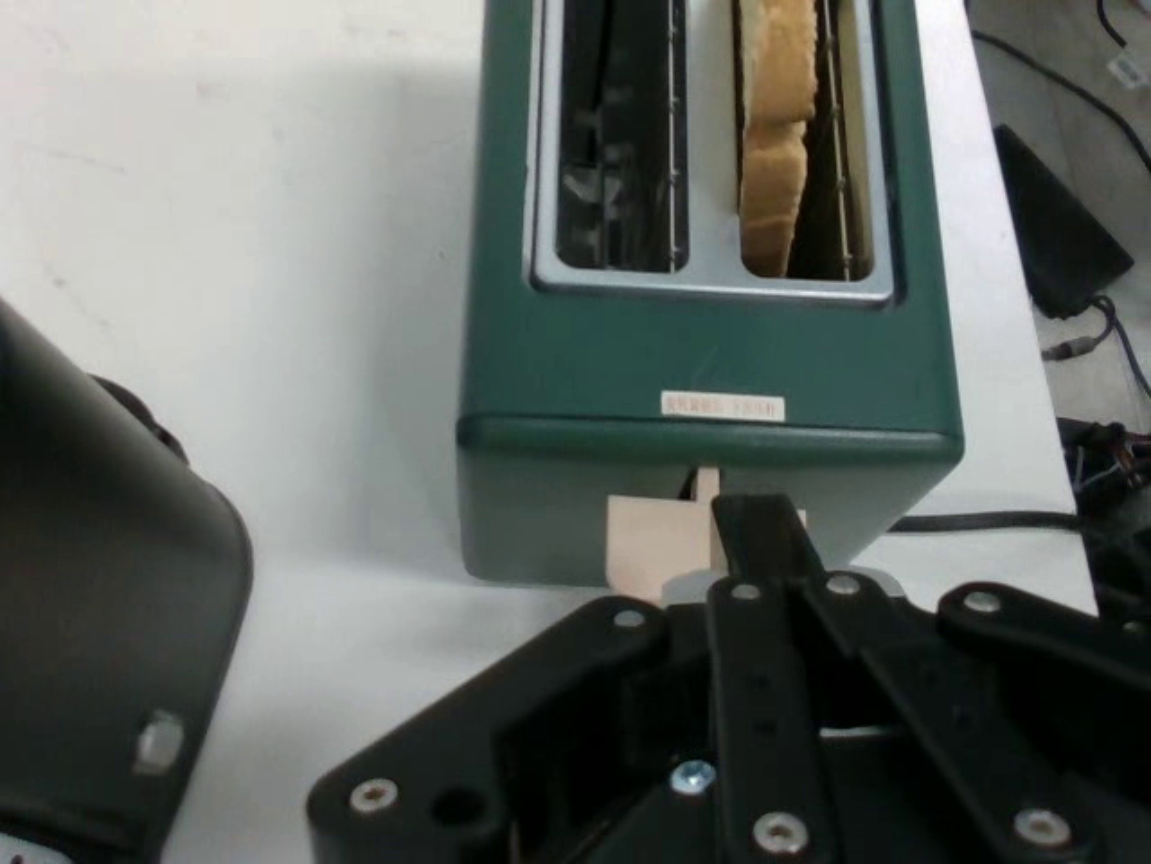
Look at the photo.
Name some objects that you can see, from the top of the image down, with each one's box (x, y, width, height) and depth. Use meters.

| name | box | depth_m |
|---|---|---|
| bread slice | [739, 0, 77, 277] | 0.246 |
| green toaster | [455, 0, 509, 585] | 0.269 |

